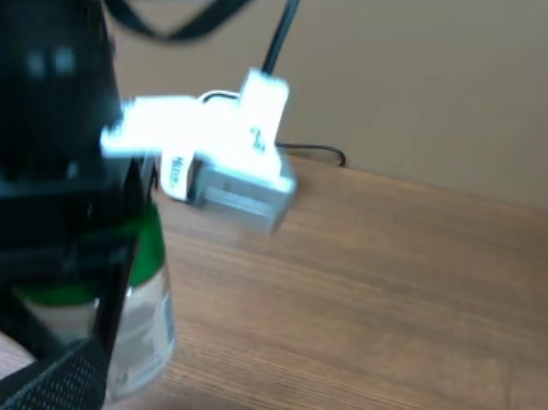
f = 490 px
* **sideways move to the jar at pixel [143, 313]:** Left: 3.5 in.
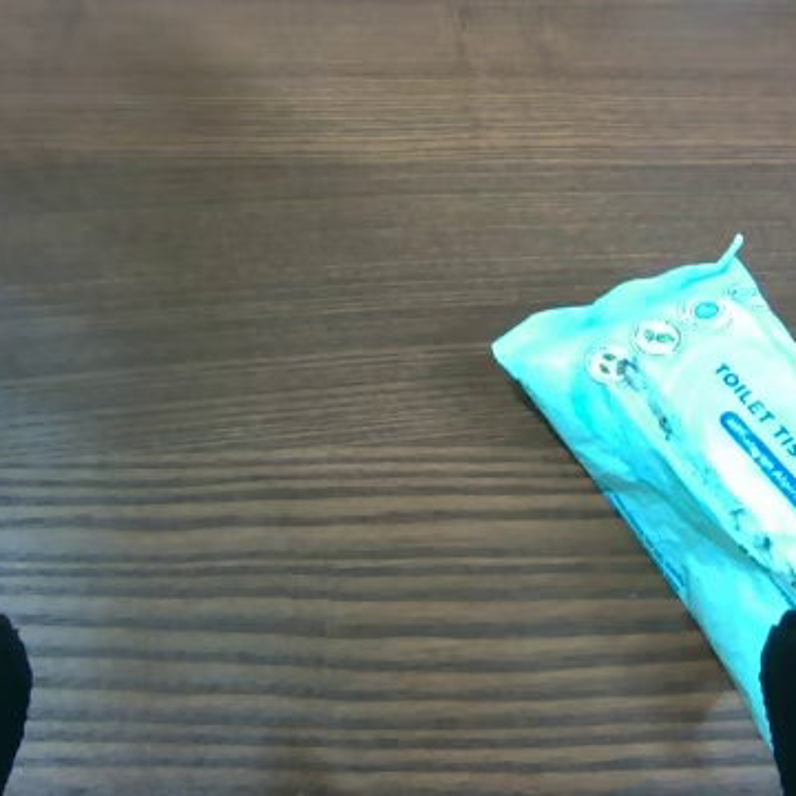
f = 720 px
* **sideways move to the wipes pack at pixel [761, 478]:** Right: 3.6 in.
